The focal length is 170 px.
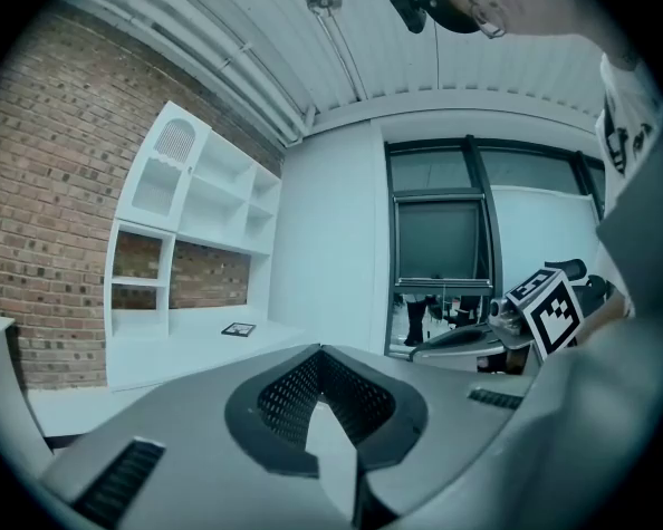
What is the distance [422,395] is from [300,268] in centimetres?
148.0

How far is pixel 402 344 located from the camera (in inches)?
59.04

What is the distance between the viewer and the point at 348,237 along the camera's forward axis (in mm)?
1360

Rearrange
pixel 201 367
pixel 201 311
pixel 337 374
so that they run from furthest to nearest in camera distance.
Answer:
1. pixel 201 311
2. pixel 201 367
3. pixel 337 374

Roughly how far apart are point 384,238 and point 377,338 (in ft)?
2.475

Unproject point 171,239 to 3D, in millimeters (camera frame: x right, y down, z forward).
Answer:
(-766, -115, 612)

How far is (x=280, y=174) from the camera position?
174.9 centimetres

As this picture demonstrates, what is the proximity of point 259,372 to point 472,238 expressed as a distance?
5.970ft

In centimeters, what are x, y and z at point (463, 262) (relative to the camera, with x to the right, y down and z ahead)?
(118.8, -0.8, 131.2)

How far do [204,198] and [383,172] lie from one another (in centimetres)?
139.5

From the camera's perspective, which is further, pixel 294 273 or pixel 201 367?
pixel 294 273

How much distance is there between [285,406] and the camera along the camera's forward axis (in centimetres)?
6.5

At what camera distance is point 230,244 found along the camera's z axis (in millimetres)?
919

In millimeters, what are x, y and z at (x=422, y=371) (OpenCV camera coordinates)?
(42, 50, 67)

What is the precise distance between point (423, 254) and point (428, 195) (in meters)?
0.548

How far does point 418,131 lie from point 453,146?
45.1 cm

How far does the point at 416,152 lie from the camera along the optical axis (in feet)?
5.044

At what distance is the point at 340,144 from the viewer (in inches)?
58.82

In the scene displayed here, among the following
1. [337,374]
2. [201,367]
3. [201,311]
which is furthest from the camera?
[201,311]

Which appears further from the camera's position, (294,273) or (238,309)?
(294,273)

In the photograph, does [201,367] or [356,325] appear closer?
[201,367]

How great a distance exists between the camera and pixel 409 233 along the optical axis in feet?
4.938

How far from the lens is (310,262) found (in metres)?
1.464
